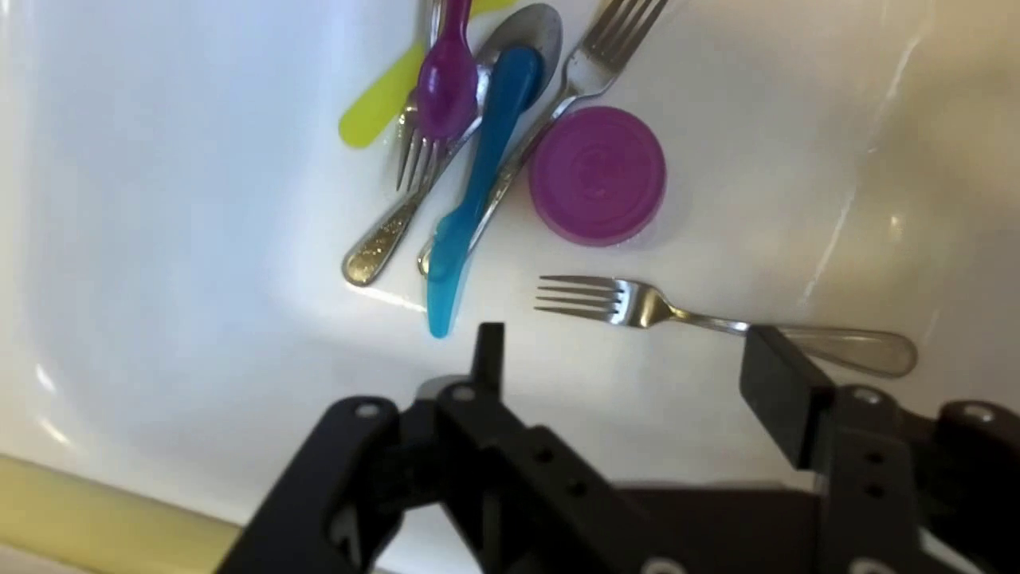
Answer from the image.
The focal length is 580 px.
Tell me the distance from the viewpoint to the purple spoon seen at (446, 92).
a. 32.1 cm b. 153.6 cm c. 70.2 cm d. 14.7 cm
a
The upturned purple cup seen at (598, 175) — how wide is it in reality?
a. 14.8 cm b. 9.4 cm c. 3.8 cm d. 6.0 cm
d
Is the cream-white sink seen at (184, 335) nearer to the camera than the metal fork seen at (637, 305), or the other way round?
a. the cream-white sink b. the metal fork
a
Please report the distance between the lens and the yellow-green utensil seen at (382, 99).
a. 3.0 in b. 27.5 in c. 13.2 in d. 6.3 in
c
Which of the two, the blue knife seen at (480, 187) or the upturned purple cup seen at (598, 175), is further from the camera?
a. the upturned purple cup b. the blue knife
b
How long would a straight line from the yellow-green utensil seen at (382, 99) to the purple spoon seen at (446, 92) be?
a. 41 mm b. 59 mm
a
